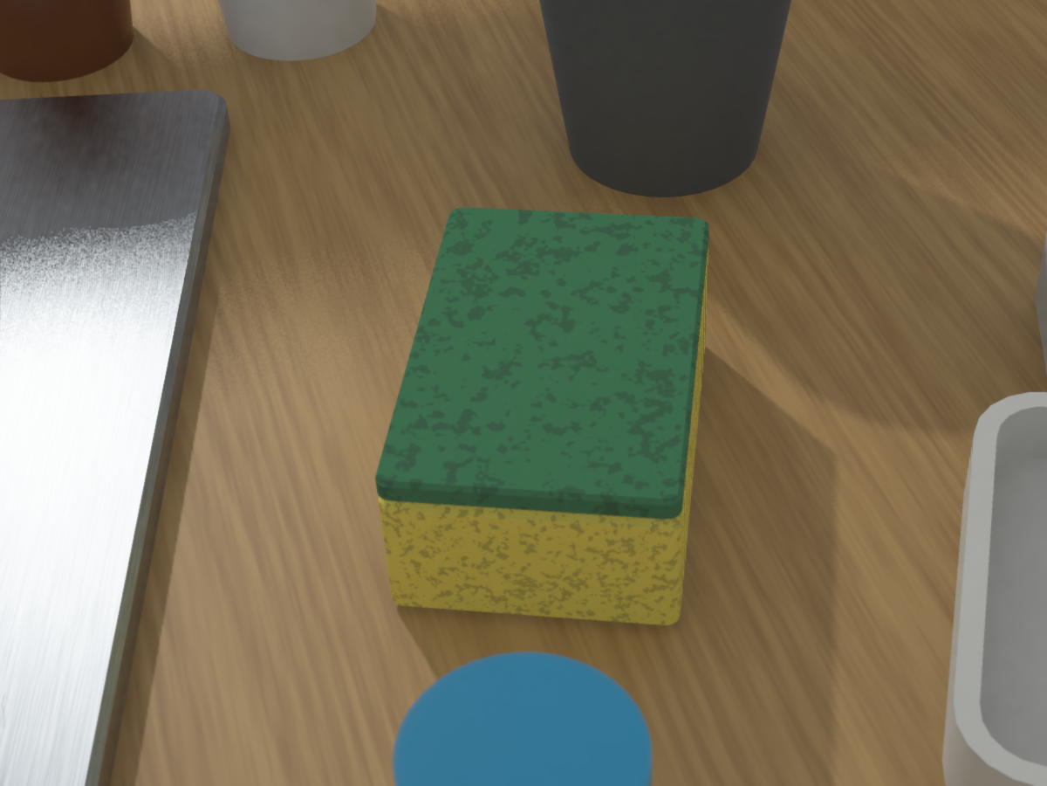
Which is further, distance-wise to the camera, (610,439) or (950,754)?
(610,439)

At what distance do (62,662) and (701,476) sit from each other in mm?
154

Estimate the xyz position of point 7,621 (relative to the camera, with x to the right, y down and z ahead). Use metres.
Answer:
(-0.112, 0.050, 0.386)

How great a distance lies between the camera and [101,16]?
1.865ft

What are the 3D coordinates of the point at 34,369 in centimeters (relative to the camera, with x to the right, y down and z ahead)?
(-12.4, -0.6, 44.9)

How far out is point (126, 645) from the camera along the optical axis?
384 millimetres

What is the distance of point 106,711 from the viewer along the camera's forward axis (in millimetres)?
368

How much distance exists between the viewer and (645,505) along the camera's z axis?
36.6cm

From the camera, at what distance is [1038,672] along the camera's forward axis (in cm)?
37.5

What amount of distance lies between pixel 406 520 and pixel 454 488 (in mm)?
15

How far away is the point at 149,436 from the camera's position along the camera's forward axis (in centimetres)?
42.8

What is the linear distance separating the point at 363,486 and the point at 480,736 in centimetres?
22.6

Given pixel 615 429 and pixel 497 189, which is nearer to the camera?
pixel 615 429

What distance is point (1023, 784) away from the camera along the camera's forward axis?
1.099 ft

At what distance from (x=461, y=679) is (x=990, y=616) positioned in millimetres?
205

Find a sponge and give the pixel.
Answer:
(550, 417)

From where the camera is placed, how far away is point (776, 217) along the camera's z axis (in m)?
0.504

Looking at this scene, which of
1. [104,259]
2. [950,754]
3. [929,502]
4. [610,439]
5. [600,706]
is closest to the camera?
[600,706]
